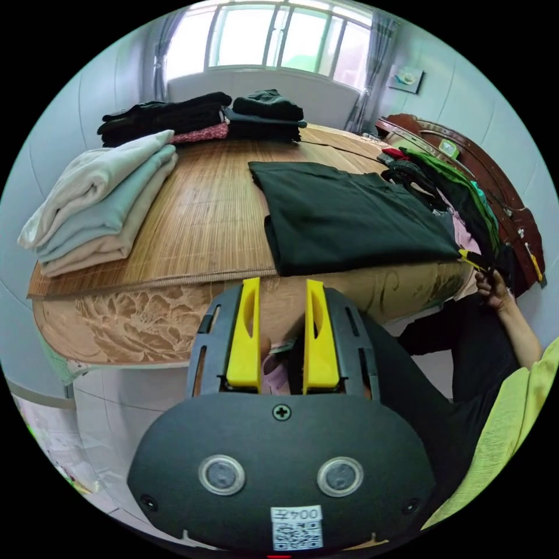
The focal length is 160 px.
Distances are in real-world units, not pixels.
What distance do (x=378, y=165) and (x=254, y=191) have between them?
85.9 cm

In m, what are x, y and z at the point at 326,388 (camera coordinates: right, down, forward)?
(0.020, 0.044, 0.061)

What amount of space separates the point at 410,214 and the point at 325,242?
1.242 ft

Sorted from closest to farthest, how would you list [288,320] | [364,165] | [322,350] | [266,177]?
[322,350]
[288,320]
[266,177]
[364,165]

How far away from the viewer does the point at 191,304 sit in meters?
0.213

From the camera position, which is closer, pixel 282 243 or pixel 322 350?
pixel 322 350

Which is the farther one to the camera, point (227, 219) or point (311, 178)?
point (311, 178)

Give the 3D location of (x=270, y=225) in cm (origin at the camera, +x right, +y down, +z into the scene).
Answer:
(-1.9, -10.3, 27.4)

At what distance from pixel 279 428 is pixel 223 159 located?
0.629 metres

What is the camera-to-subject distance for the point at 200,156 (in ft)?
1.439

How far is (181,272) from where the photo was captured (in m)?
0.210

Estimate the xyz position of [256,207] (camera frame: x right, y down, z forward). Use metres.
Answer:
(-0.049, -0.153, 0.303)

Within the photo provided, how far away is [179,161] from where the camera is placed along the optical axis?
0.419 meters

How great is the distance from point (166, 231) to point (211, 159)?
0.369 metres

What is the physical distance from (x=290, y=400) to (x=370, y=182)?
62.1 centimetres

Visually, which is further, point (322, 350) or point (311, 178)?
point (311, 178)

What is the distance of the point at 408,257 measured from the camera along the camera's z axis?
0.913 ft

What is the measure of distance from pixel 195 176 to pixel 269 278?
1.265 feet

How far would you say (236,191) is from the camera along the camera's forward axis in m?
0.328

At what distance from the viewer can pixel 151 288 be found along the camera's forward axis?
19.4cm

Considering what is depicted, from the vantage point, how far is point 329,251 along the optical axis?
0.246 metres

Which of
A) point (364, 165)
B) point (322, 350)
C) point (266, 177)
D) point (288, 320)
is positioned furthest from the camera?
point (364, 165)

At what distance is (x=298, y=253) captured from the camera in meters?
0.232
